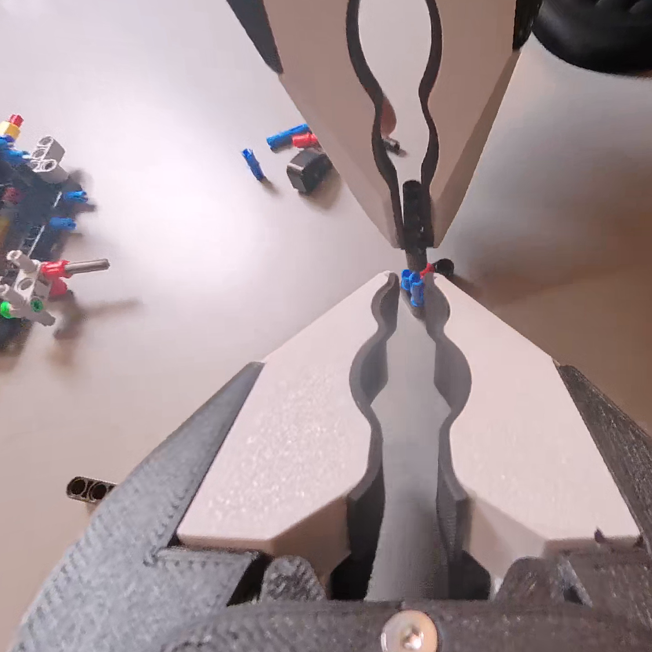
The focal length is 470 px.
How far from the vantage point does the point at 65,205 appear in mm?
246

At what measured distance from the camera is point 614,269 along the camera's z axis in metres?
0.167

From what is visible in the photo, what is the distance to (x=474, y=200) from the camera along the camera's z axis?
19.6 cm

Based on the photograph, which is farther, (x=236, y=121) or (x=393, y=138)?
(x=236, y=121)

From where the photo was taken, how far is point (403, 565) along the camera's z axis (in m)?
0.145

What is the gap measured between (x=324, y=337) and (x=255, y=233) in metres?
0.122

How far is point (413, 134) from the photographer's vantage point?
221 mm

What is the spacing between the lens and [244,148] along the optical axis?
0.791 feet

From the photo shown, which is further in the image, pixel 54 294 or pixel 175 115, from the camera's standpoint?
pixel 175 115

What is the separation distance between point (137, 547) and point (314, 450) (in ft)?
0.088

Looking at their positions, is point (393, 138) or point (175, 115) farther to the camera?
point (175, 115)

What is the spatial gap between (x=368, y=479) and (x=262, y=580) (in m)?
0.020

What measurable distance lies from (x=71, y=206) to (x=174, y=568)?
0.225m

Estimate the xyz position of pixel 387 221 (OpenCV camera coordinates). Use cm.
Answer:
(2.1, -3.4, 14.8)

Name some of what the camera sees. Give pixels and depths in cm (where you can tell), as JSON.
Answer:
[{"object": "blue pin", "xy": [414, 288]}, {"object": "pale table", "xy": [158, 36], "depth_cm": 29.7}, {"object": "beam", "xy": [414, 214], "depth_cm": 15.1}]

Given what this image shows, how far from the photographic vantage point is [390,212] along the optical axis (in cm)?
14.5

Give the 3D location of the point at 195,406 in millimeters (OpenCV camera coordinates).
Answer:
(-46, 30, 187)

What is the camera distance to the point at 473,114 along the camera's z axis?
4.78 inches
